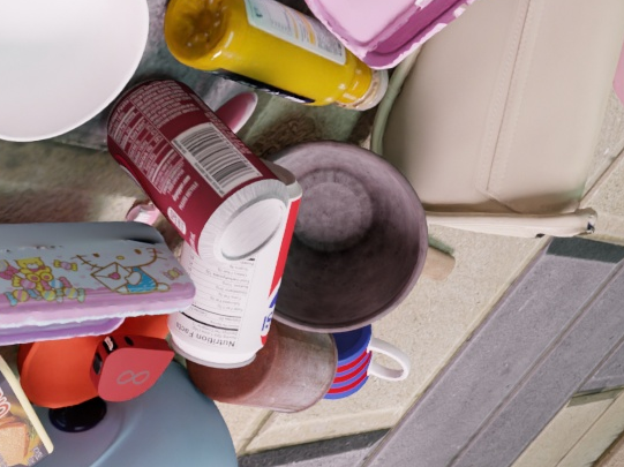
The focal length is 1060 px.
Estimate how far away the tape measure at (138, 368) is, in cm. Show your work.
Opposite edges: (93, 358), (173, 358)
Actual size parallel to the image plane ≈ 5.6 cm
Size in the image = 173 - 93 = 80 px
Depth = focal length × actual size / size in the image = 1060 × 5.6 / 80 = 74.2 cm
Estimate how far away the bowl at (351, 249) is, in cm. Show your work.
Opposite edges: (341, 141), (341, 331)
Actual size parallel to the image plane ≈ 14.0 cm
Size in the image = 331 - 141 = 190 px
Depth = focal length × actual size / size in the image = 1060 × 14.0 / 190 = 78.1 cm
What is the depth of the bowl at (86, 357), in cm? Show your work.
Opposite edges: (21, 387), (172, 349)
Actual size parallel to the image plane ≈ 10.7 cm
Size in the image = √((172 - 21)² + (387 - 349)²) = 156 px
Depth = focal length × actual size / size in the image = 1060 × 10.7 / 156 = 72.7 cm
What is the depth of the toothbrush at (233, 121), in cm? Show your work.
Opposite edges: (255, 92), (136, 222)
Actual size parallel to the image plane ≈ 11.2 cm
Size in the image = √((255 - 136)² + (222 - 92)²) = 176 px
Depth = focal length × actual size / size in the image = 1060 × 11.2 / 176 = 67.5 cm
